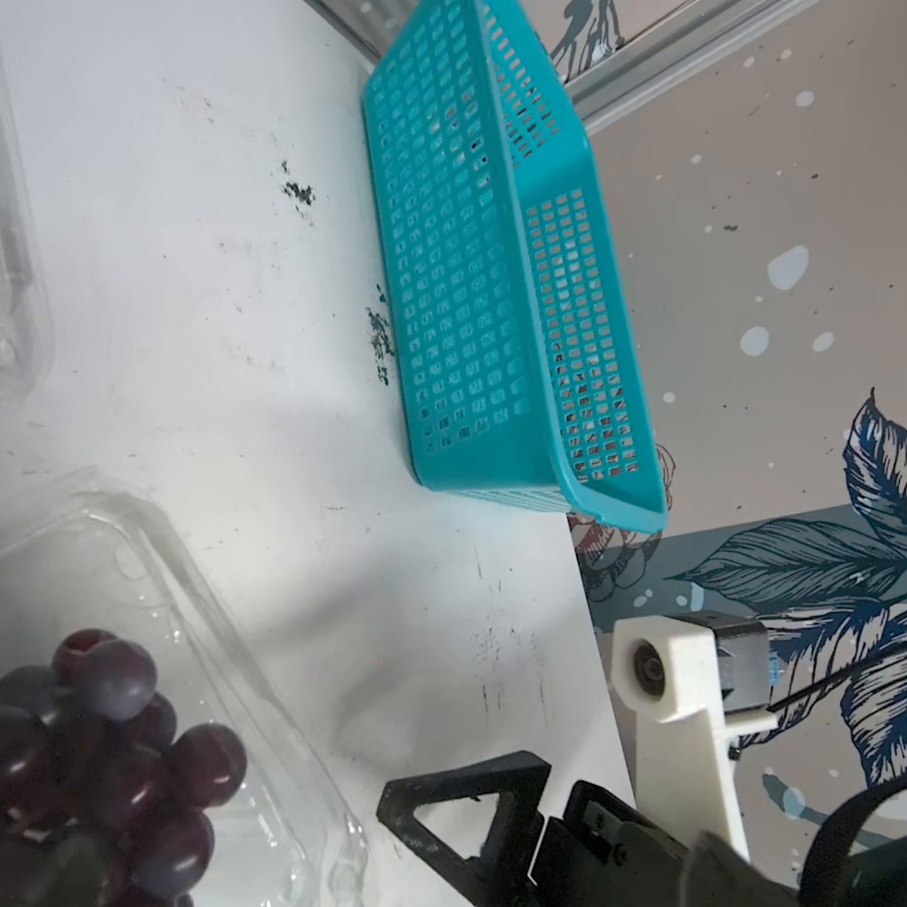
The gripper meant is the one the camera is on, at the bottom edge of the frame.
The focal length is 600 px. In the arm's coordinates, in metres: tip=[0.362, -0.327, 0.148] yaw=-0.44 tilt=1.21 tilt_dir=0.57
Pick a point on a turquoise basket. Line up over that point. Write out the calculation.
Turquoise basket: pixel (525, 397)
Spot straight below the gripper: (178, 852)
Offset right in the picture ~ 0.164 m
Offset up in the picture ~ 0.194 m
Picture right, in the arm's axes = (cos(yaw), sin(yaw)) = (cos(-0.44), sin(-0.44)) = (0.905, -0.426)
Picture up, in the arm's axes = (-sin(yaw), cos(yaw)) = (0.426, 0.905)
Move = offset right * picture right + offset up * picture up = 0.164 * (0.905, -0.426) + 0.194 * (0.426, 0.905) = (0.231, 0.106) m
New position = tip + move = (0.362, -0.327) + (0.231, 0.106) = (0.593, -0.221) m
Distance to move = sqrt(0.231**2 + 0.106**2) = 0.254 m
Lined up before the move (within 0.02 m)? 0.254 >= 0.02, so no
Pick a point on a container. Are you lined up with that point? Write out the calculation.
Container: pixel (293, 905)
Spot straight below the gripper: (178, 852)
Offset right in the picture ~ 0.117 m
Offset up in the picture ~ -0.022 m
Picture right, in the arm's axes = (cos(yaw), sin(yaw)) = (cos(-0.44), sin(-0.44)) = (0.905, -0.426)
Picture up, in the arm's axes = (-sin(yaw), cos(yaw)) = (0.426, 0.905)
Move = offset right * picture right + offset up * picture up = 0.117 * (0.905, -0.426) + (-0.022) * (0.426, 0.905) = (0.097, -0.070) m
New position = tip + move = (0.362, -0.327) + (0.097, -0.070) = (0.459, -0.397) m
Distance to move = sqrt(0.097**2 + (-0.070)**2) = 0.120 m
Lined up (within 0.02 m)? 0.120 >= 0.02, so no
